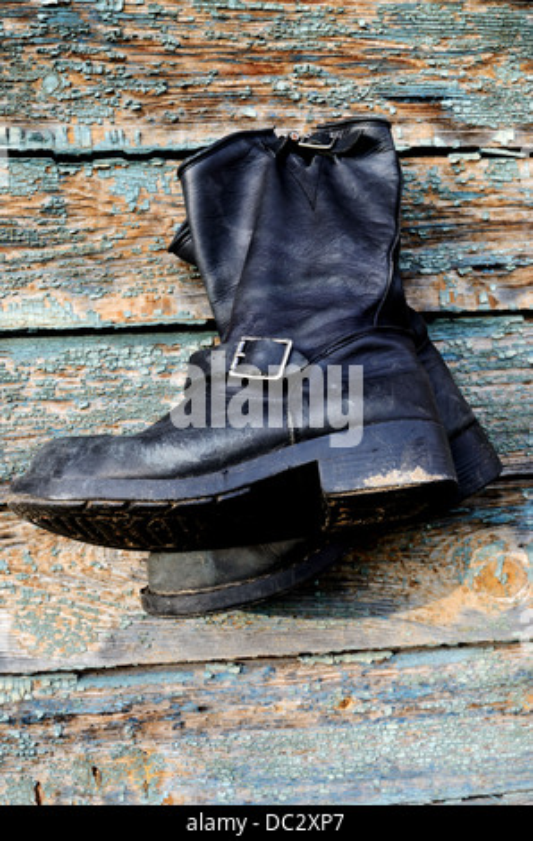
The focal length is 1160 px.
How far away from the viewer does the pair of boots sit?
Roughly 77.9 centimeters.
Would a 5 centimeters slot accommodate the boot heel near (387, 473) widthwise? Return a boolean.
False
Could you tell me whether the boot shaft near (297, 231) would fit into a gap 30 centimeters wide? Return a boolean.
True
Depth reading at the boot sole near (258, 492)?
Roughly 75.8 centimeters.
